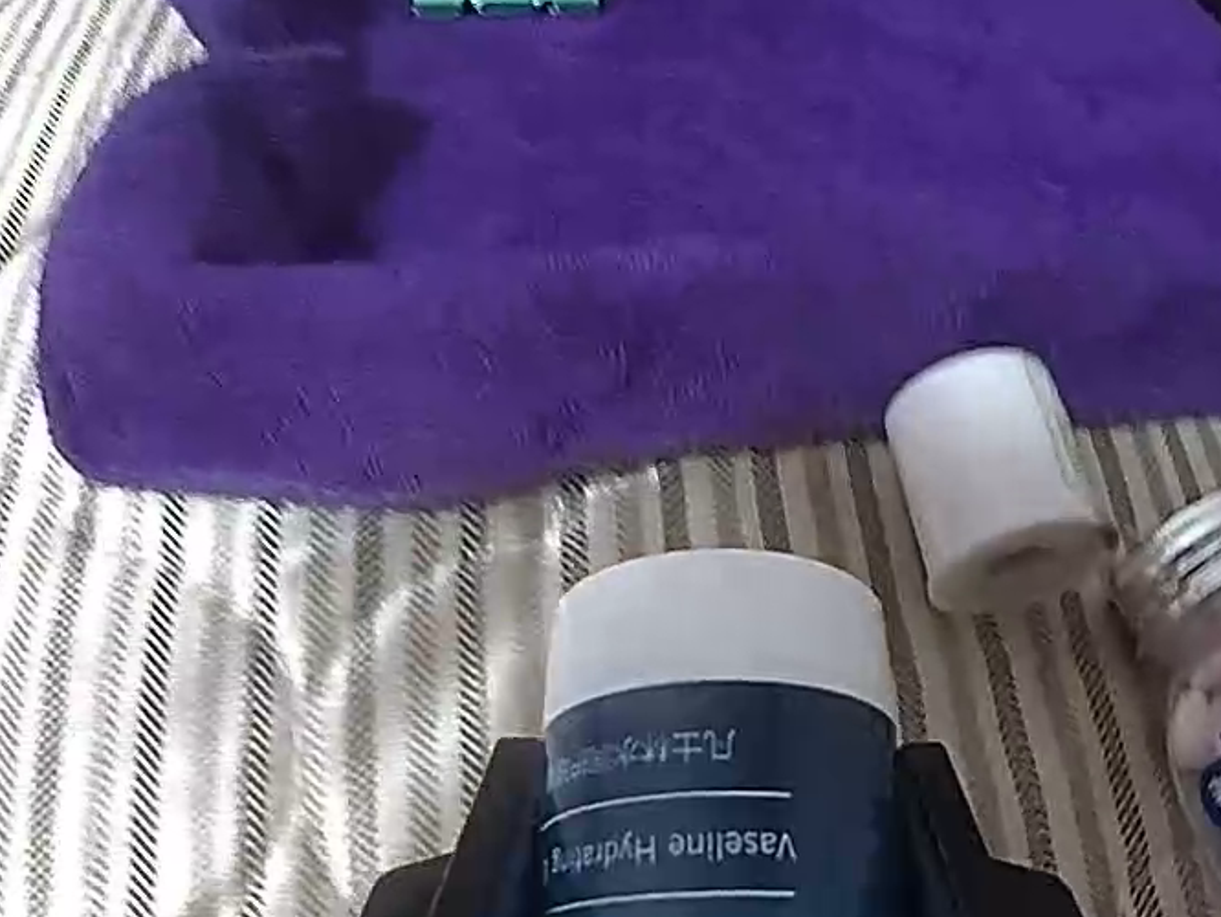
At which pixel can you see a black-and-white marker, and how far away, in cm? Not in view.
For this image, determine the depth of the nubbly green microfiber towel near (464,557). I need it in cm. No nubbly green microfiber towel in view.
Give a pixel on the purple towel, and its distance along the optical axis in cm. (827,132), 22.4 cm
